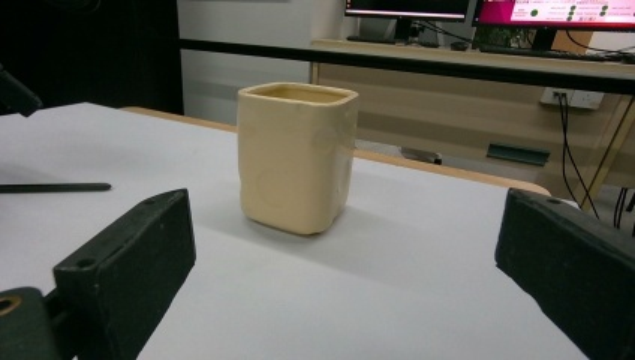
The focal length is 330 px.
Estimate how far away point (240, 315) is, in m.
0.188
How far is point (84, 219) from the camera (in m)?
0.266
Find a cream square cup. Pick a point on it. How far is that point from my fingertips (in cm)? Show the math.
Where the fingertips would meet: at (342, 198), depth ≈ 11.2 cm
Cream square cup: at (297, 116), depth ≈ 21.9 cm
Ahead = object depth − fingertip depth = 21.9 − 11.2 = 10.7 cm
Right of the fingertips ≈ -2.2 cm
Down from the fingertips ≈ -4.9 cm
Distance = √(ahead² + right² + down²) = √(10.7² + (-2.2)² + (-4.9)²) = 12.0 cm
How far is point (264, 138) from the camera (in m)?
0.236
